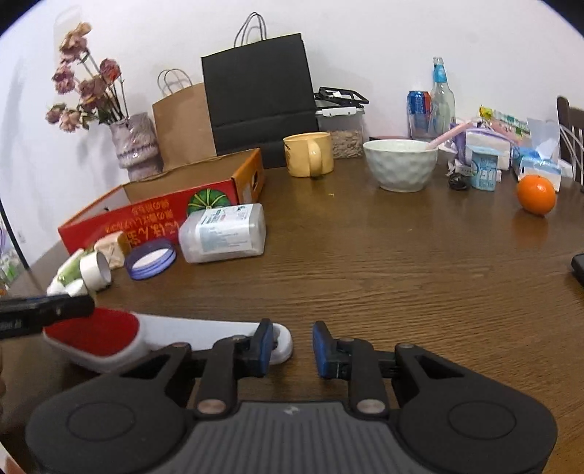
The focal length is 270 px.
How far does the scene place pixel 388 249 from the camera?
0.819ft

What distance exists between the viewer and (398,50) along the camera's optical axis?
1.627 ft

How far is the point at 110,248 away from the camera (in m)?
0.29

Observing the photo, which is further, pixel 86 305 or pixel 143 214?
pixel 143 214

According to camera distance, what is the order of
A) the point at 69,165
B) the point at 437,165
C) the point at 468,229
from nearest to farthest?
1. the point at 468,229
2. the point at 437,165
3. the point at 69,165

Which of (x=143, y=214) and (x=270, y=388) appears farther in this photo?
(x=143, y=214)

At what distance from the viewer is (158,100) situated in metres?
0.63

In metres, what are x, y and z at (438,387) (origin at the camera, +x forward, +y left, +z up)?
(0.059, -0.038, -0.033)

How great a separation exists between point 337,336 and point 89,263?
27.7 cm

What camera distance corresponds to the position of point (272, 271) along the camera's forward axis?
9.80 inches

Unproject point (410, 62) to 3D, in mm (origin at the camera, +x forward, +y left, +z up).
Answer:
(509, -302, 519)

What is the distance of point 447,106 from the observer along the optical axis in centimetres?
51.3

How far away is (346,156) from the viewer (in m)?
0.59

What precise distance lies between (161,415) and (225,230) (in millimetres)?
215

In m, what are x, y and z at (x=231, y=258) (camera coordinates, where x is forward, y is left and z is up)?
(0.270, 0.062, 0.005)

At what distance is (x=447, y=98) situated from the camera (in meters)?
0.51

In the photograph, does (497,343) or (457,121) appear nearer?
(497,343)

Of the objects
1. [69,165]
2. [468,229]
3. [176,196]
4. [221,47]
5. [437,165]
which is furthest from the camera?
[69,165]

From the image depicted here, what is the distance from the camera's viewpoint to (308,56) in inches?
21.50

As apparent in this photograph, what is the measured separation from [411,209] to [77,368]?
0.40 metres

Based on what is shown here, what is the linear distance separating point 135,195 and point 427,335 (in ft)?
1.95

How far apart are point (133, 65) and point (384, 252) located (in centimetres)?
89.5

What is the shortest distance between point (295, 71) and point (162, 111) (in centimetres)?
39.7
